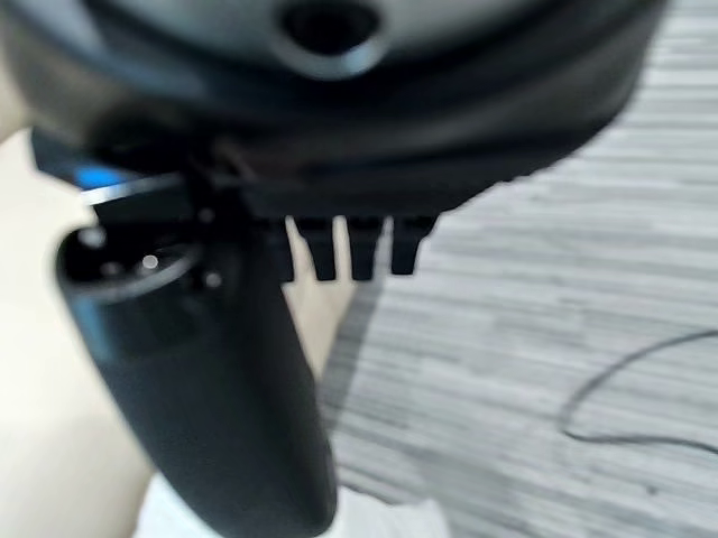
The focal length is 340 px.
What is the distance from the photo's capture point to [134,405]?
0.211 feet

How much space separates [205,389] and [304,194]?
4.2 cm

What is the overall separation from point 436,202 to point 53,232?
1.538 ft

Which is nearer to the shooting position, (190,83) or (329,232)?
(190,83)

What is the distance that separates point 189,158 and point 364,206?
3.0 cm

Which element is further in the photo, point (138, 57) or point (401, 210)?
point (401, 210)

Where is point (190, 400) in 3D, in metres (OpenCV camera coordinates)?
(-0.033, 0.023, 0.066)

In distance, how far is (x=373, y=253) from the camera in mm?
127

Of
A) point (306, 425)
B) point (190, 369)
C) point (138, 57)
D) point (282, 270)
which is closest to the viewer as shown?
point (138, 57)

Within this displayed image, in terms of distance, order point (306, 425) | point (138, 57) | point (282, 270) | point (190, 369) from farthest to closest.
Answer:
point (282, 270)
point (306, 425)
point (190, 369)
point (138, 57)

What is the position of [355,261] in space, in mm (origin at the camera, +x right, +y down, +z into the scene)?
(-1, -7, 128)

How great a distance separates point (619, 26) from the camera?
0.043 m

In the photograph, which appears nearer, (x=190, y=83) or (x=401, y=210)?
(x=190, y=83)

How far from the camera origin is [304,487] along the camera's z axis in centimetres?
9.3

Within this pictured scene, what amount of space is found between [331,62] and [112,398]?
0.069 metres

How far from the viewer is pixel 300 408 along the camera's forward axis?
0.277ft

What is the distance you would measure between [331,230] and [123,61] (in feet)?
0.241

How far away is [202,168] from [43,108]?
0.072 ft

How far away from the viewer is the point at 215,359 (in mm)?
64

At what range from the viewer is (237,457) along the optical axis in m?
0.077

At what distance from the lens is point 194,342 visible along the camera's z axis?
60mm

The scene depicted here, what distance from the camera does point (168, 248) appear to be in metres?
0.056

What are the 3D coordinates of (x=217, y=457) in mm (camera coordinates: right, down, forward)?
(-31, 40, 76)
